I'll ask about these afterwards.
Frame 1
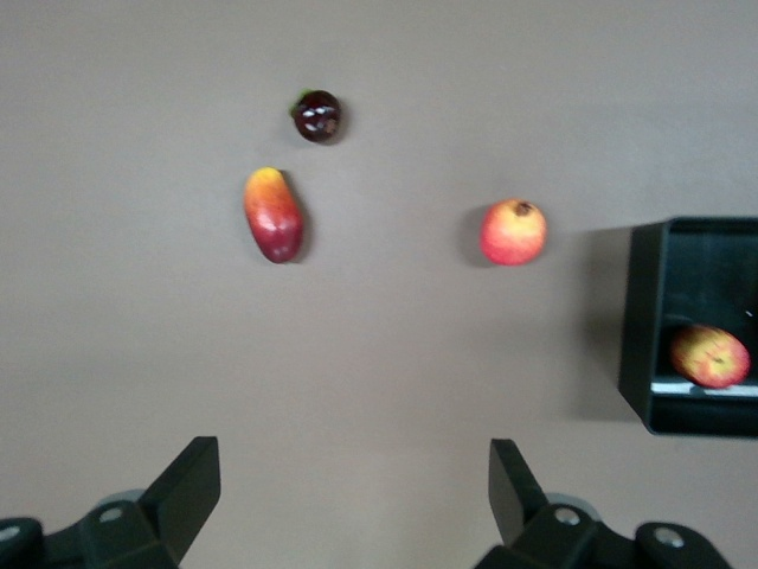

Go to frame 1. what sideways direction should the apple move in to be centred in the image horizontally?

left

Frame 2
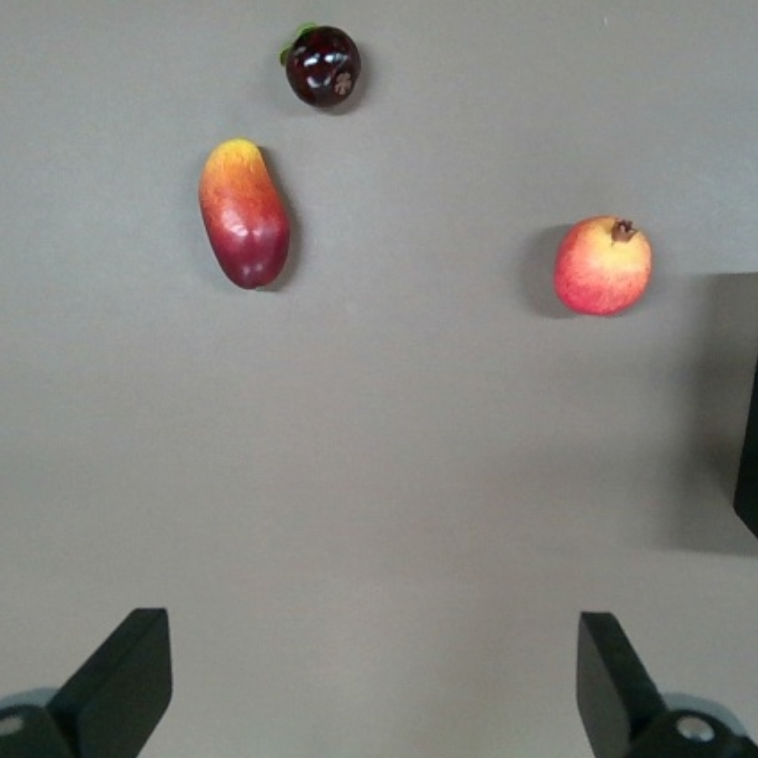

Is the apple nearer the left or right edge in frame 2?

right

